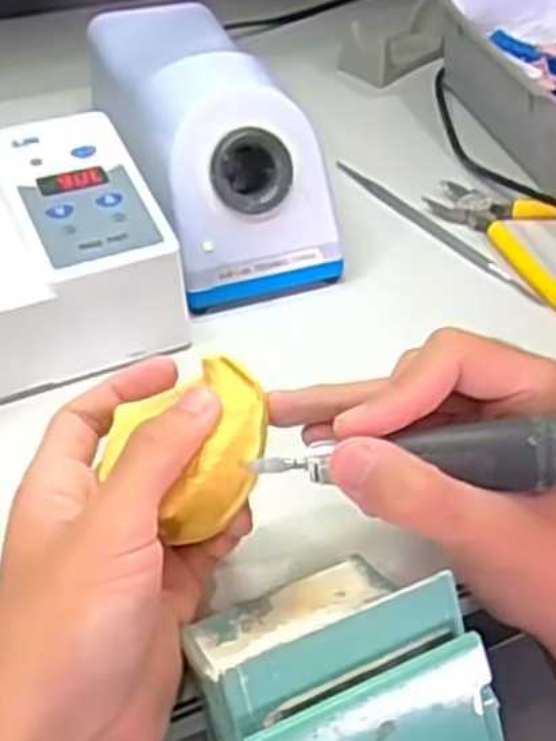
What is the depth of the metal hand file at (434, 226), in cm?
52.2
